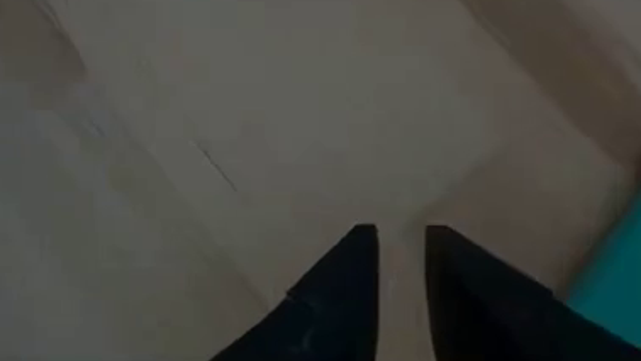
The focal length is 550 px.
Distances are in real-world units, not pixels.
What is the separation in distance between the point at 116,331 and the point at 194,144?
0.063 m

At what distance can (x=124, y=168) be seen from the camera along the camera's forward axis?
0.590ft

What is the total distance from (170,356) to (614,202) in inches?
5.82

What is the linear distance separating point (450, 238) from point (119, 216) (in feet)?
0.398

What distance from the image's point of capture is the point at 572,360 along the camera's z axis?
5.5 cm

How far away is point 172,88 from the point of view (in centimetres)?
18.1

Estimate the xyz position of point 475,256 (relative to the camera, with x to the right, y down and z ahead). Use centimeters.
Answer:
(2.4, 1.2, 8.5)

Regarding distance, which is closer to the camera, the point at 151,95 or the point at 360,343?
the point at 360,343

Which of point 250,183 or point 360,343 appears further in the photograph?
point 250,183

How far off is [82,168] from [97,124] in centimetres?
1.5

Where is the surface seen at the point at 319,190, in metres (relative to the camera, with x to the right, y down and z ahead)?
(0.000, 0.003, 0.176)

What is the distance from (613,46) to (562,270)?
7.5cm

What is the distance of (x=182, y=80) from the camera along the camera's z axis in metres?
0.180

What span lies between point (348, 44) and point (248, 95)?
0.037m

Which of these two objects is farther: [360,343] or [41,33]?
[41,33]

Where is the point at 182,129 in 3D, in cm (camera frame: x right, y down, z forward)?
(-4.4, -1.7, 18.0)

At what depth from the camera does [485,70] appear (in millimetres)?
175

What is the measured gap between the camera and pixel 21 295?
0.179 meters

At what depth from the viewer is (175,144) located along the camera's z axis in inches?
7.06

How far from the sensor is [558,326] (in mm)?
63

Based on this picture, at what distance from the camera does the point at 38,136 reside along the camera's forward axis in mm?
182
